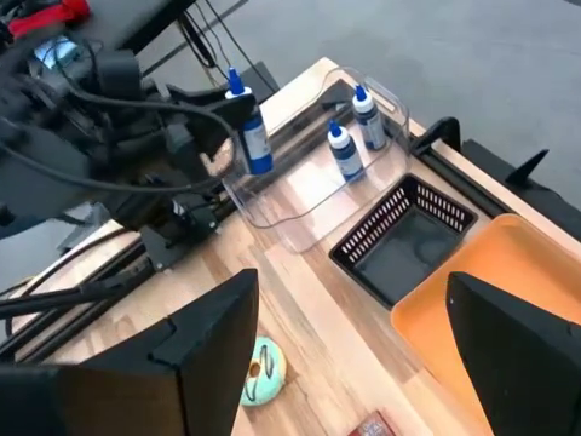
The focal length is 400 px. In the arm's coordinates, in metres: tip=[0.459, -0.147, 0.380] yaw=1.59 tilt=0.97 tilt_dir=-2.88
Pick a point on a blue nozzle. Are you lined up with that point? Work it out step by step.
Blue nozzle: pixel (235, 80)
Going straight down, the gripper lands at: (447, 422)
Error right in the picture ≈ -0.144 m
Error up in the picture ≈ 0.295 m
Picture right, in the arm's axes = (cos(yaw), sin(yaw)) = (cos(1.59), sin(1.59)) = (-0.019, 1.000)
Picture up, in the arm's axes = (-sin(yaw), cos(yaw)) = (-1.000, -0.019)
Move = error right * picture right + error up * picture up = -0.144 * (-0.019, 1.000) + 0.295 * (-1.000, -0.019) = (-0.292, -0.150) m
Target = tip + move = (0.459, -0.147) + (-0.292, -0.150) = (0.167, -0.297) m
Distance to move = sqrt((-0.292)^2 + (-0.150)^2) = 0.328 m
Lined up (within 0.02 m)? 0.328 >= 0.02, so no
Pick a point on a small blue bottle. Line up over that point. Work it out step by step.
Small blue bottle: pixel (339, 138)
Going straight down, the gripper lands at: (447, 422)
Error right in the picture ≈ -0.078 m
Error up in the picture ≈ 0.335 m
Picture right, in the arm's axes = (cos(yaw), sin(yaw)) = (cos(1.59), sin(1.59)) = (-0.019, 1.000)
Picture up, in the arm's axes = (-sin(yaw), cos(yaw)) = (-1.000, -0.019)
Move = error right * picture right + error up * picture up = -0.078 * (-0.019, 1.000) + 0.335 * (-1.000, -0.019) = (-0.334, -0.084) m
Target = tip + move = (0.459, -0.147) + (-0.334, -0.084) = (0.125, -0.231) m
Distance to move = sqrt((-0.334)^2 + (-0.084)^2) = 0.344 m
Lined up to begin with (within 0.02 m)? 0.344 >= 0.02, so no
